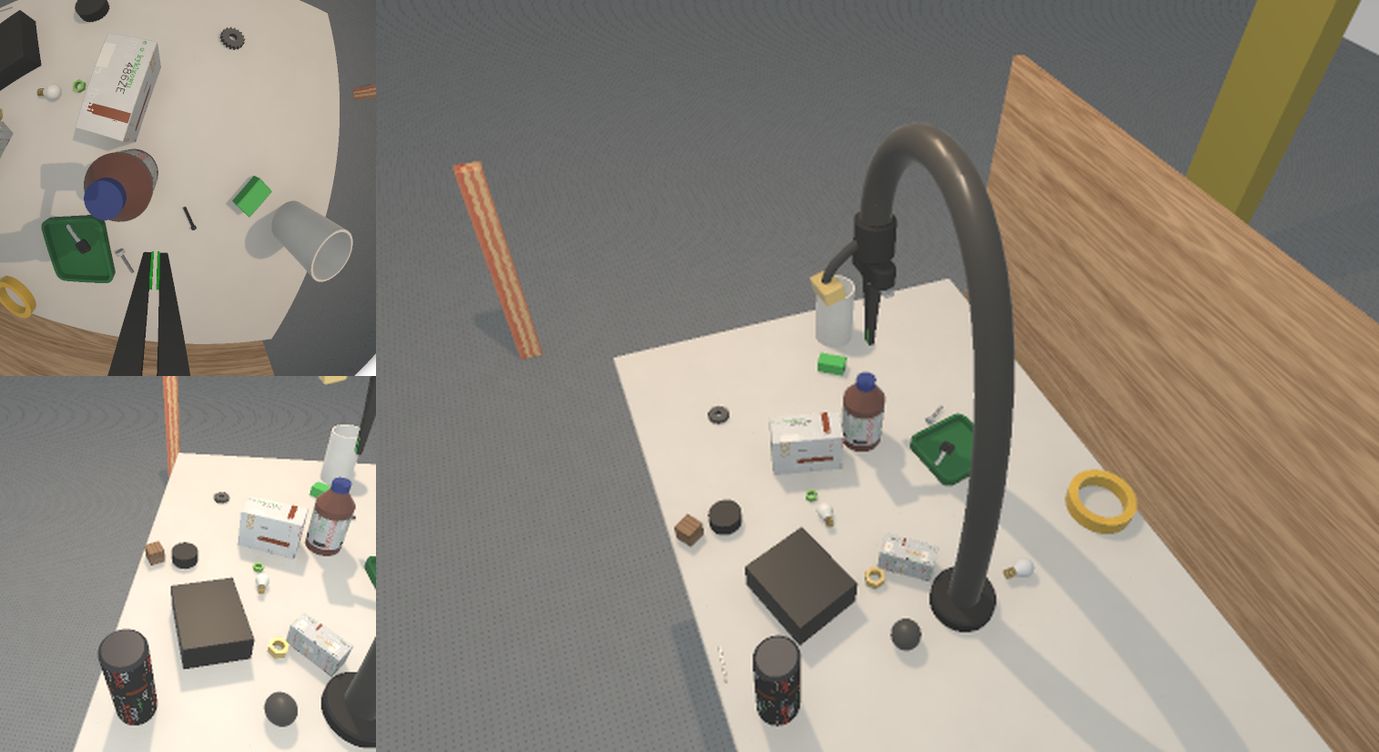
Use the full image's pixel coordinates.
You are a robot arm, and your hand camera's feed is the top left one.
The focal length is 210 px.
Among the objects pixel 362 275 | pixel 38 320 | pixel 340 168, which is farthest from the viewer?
pixel 362 275

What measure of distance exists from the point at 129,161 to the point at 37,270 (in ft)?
1.01

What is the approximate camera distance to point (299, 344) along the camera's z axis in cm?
140.3

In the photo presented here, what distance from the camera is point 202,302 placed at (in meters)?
0.33

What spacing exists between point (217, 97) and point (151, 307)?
1.140 ft

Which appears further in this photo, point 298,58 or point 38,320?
point 38,320

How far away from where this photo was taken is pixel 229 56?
247mm

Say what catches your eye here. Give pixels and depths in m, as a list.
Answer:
- block (252, 196): 0.265 m
- bolt (189, 219): 0.284 m
- box (120, 87): 0.175 m
- bottle (112, 192): 0.140 m
- tray (71, 256): 0.288 m
- mug (309, 238): 0.210 m

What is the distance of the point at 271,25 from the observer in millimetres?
239

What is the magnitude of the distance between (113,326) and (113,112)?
384 millimetres

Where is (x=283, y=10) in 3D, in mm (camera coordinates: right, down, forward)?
(173, -281, 233)

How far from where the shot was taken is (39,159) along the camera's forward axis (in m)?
0.25

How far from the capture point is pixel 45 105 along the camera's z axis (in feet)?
0.78

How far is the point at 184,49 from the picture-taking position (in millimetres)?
240

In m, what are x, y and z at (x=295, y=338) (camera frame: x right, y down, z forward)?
(1.024, 1.276, 1.365)

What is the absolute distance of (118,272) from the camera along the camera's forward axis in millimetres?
303

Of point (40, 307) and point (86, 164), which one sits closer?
point (86, 164)

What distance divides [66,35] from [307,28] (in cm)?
38.3
